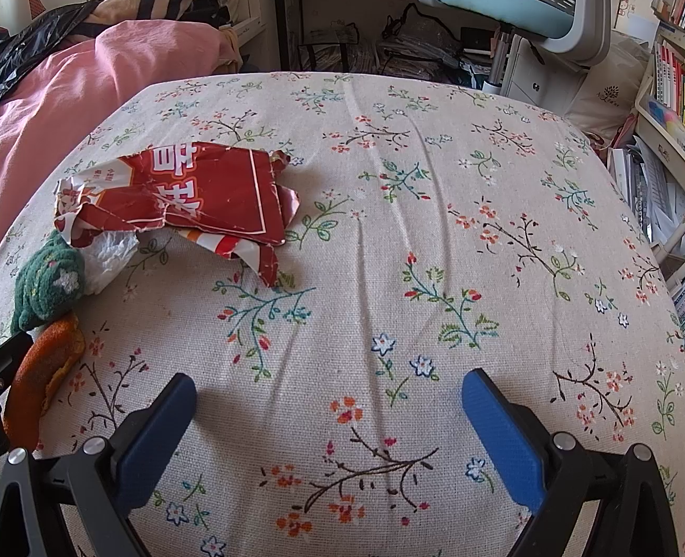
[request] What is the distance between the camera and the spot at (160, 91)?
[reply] Estimated at 26.4 centimetres.
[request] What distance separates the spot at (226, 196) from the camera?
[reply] I'd say 15.1 centimetres.
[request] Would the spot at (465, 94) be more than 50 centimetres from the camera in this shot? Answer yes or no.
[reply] no
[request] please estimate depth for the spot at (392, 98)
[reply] I'd estimate 24.6 centimetres.
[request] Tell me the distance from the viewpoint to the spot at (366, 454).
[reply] 10.0 centimetres from the camera.
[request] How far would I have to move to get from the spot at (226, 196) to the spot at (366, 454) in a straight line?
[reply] 13.1 centimetres or so.
